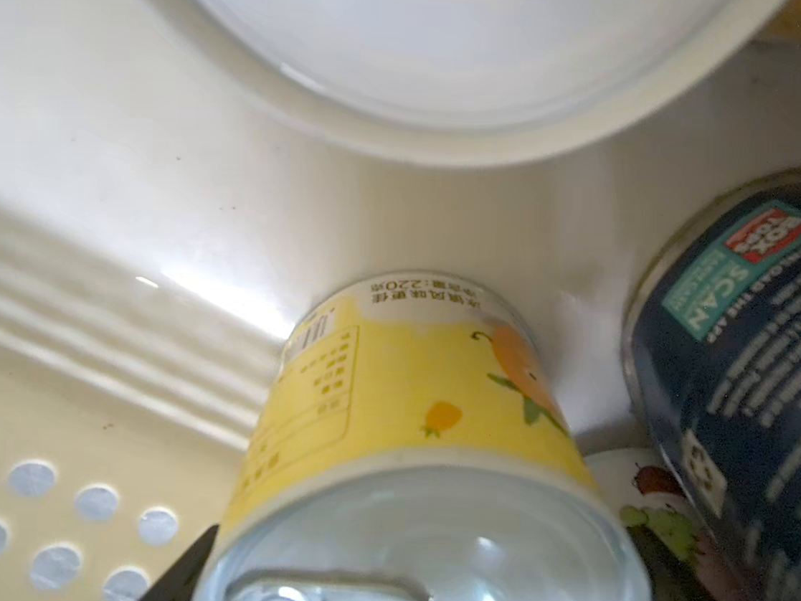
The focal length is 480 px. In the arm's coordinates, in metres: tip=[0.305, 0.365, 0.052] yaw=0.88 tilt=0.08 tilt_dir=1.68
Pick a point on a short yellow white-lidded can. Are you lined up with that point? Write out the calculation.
Short yellow white-lidded can: pixel (409, 410)
Spot straight below the gripper: (420, 552)
Offset right in the picture ≈ -0.002 m
Offset up in the picture ≈ 0.037 m
Picture right, in the arm's axes = (cos(yaw), sin(yaw)) = (cos(0.88), sin(0.88)) = (0.637, 0.771)
Picture up, in the arm's axes = (-sin(yaw), cos(yaw)) = (-0.771, 0.637)
Move = offset right × picture right + offset up × picture up = -0.002 × (0.637, 0.771) + 0.037 × (-0.771, 0.637) = (-0.030, 0.022) m
Target = tip + move = (0.305, 0.365) + (-0.030, 0.022) = (0.275, 0.387) m
Distance to move = √((-0.030)² + 0.022²) = 0.037 m
Lined up (within 0.02 m)? 0.037 ≥ 0.02, so no
